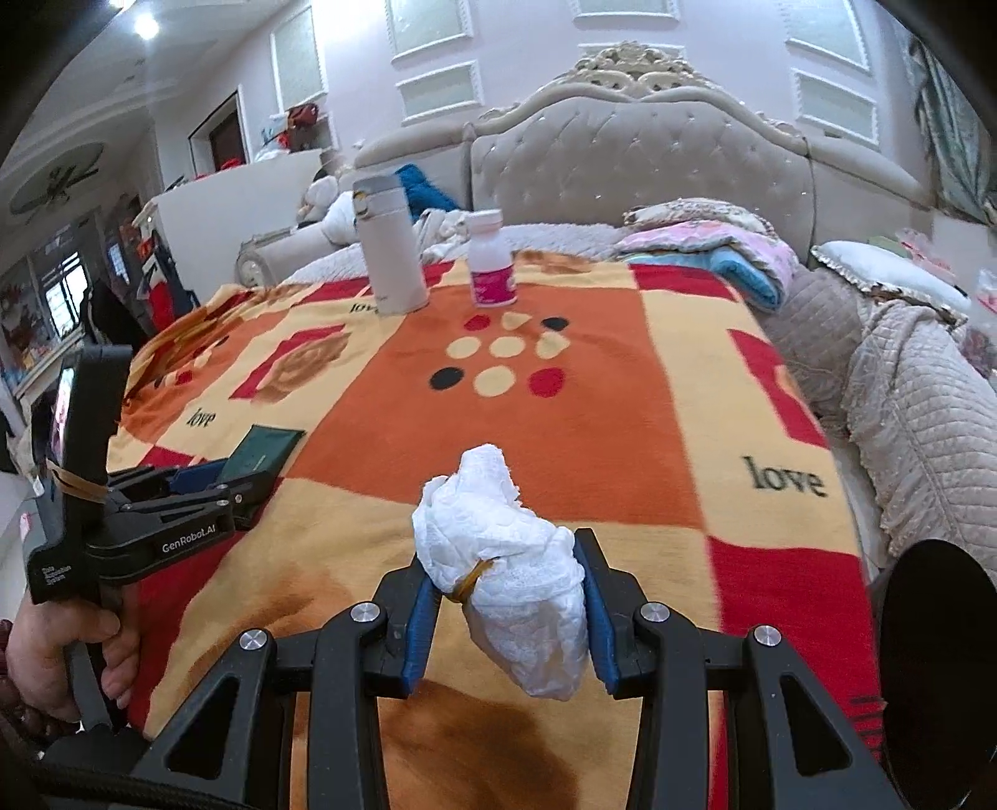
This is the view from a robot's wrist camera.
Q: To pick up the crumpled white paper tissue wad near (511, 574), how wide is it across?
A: 35 mm
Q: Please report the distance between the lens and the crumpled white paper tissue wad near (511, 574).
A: 86 mm
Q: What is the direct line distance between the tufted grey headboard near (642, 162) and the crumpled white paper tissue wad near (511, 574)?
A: 1564 mm
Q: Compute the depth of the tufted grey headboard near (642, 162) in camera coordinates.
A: 1088 mm
